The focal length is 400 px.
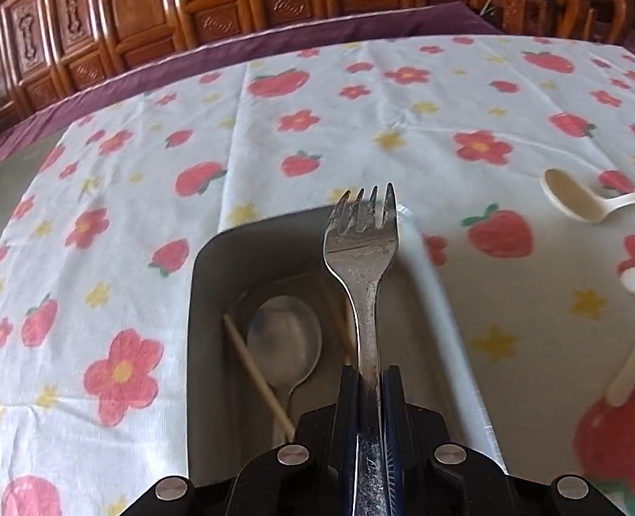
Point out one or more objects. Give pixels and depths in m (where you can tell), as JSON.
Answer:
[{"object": "metal tray", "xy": [206, 357], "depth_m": 0.189}, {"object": "metal spoon", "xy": [286, 341], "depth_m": 0.204}, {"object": "scratched metal fork", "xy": [366, 293]}]

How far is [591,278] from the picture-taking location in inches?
8.54

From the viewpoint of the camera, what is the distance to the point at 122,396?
0.223m

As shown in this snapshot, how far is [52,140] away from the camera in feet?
1.778

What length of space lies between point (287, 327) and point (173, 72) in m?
0.956

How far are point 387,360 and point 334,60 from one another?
1.420 feet

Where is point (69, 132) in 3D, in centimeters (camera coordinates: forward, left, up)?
(54.2, 42.1, 21.1)

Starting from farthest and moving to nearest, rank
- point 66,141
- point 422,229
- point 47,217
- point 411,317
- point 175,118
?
1. point 66,141
2. point 175,118
3. point 47,217
4. point 422,229
5. point 411,317

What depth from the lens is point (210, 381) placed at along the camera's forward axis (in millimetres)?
185

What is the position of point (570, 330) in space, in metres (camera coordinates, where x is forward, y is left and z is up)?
(0.198, -0.150, -0.042)

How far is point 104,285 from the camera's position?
0.951 feet

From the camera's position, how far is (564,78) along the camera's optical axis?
1.329 ft

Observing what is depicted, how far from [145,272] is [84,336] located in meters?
0.071

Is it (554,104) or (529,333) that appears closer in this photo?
(529,333)

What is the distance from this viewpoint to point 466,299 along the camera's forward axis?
227mm

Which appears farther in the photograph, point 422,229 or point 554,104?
point 554,104

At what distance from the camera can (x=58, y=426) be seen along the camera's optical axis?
0.214 metres

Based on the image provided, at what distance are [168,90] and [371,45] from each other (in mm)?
310
